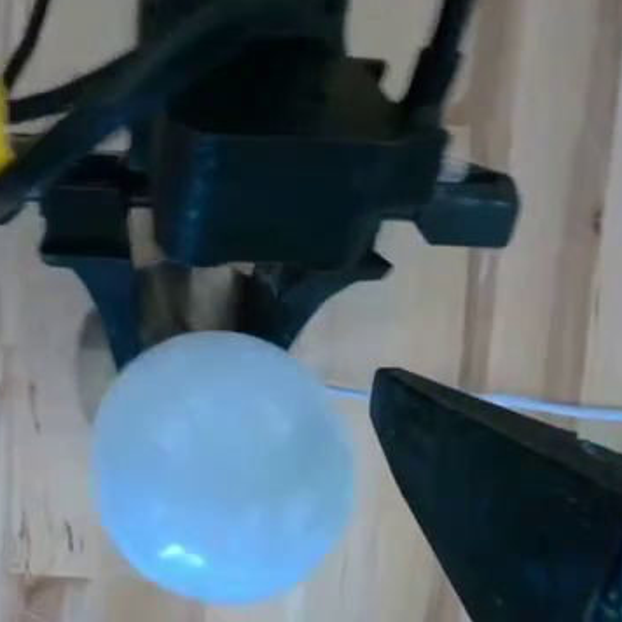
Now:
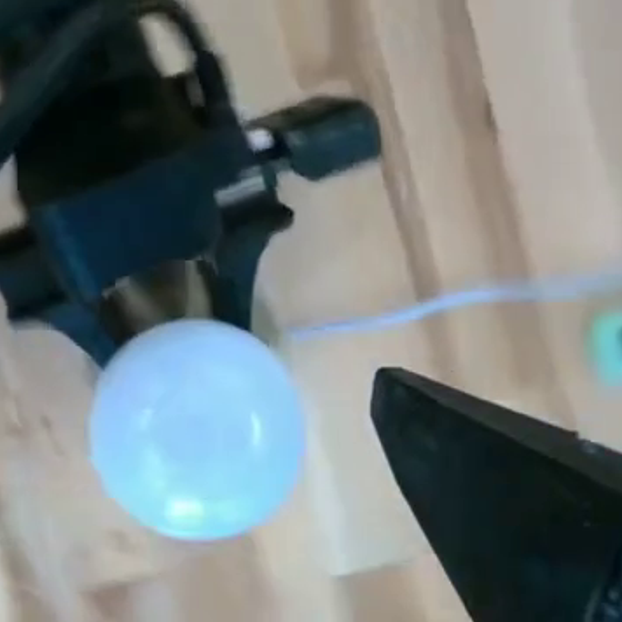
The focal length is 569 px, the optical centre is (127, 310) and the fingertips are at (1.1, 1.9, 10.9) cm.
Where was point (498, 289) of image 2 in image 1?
[544, 402]
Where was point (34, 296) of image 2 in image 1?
[84, 236]
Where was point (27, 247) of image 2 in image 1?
[103, 181]
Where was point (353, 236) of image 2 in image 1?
[420, 308]
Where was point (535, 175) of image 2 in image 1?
[620, 299]
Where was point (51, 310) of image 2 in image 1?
[97, 260]
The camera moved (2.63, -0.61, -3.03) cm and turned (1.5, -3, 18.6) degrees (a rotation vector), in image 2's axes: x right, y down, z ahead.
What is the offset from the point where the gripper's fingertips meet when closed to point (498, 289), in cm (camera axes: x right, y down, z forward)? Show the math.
Match in image 1: (544, 402)
Lens distortion: small
With the camera's turn undone = (544, 402) rotated by (-1.5, 3, -18.6) degrees = (602, 272)
Shift in x = 602 - 498 = 104 px
Pixels from centre = 602 - 127 = 475 px
Depth = (focal length * move right - pixels from centre * move ahead) / shift = (569 * 2.63 - 475 * (-3.03)) / 104 = (1496.47 - (-1439.25)) / 104 = 2935.72 / 104 = 28.2 cm
Right of the camera: about 18.6 cm
Down from the camera: about -1.1 cm
Offset = (right, down, depth) - fingertips = (18.6, -1.1, 28.2) - (1.1, 1.9, 10.9) = (17.5, -3.0, 17.3) cm
Would closing now pinch that exact spot? no
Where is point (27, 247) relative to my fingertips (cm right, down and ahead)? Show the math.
Match in image 1: (103, 181)
Lens distortion: small
With the camera's turn undone = (103, 181) rotated by (-1.5, 3, -18.6) degrees = (95, 206)
Shift in x = 95 - 27 = 68 px
Pixels from centre = 95 - 127 = -32 px
Depth = (focal length * move right - pixels from centre * move ahead) / shift = (569 * 2.63 - (-32) * (-3.03)) / 68 = (1496.47 - 96.96) / 68 = 1399.51 / 68 = 20.6 cm
Right of the camera = (x - centre x) * depth / focal length = (27 - 127) * 20.6 / 569 = -3.6 cm
Down from the camera = (y - centre y) * depth / focal length = (247 - 310) * 20.6 / 569 = -2.3 cm
Offset = (right, down, depth) - fingertips = (-3.6, -2.3, 20.6) - (1.1, 1.9, 10.9) = (-4.7, -4.2, 9.7) cm
Would closing now pinch that exact spot? no
